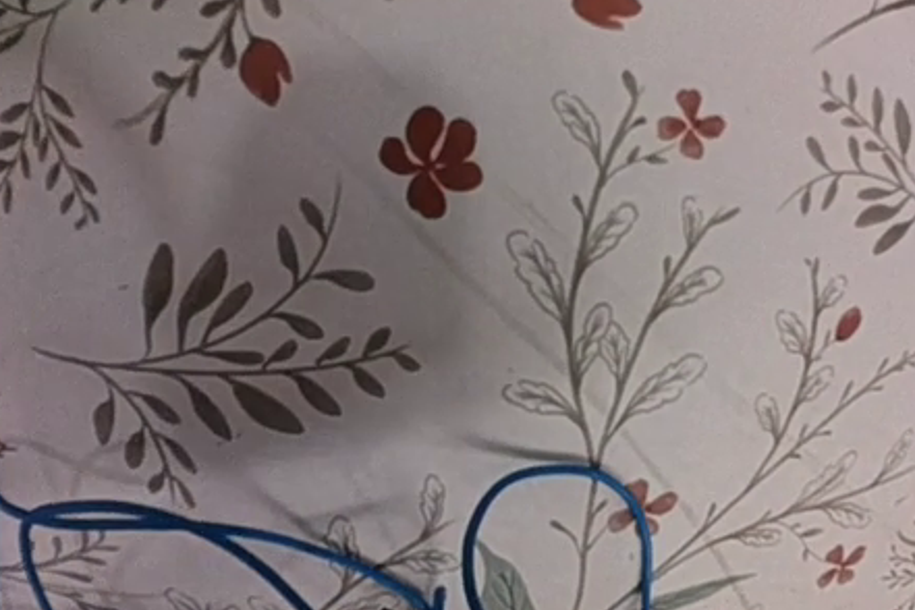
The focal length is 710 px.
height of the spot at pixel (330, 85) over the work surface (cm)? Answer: Roughly 0.0 centimeters
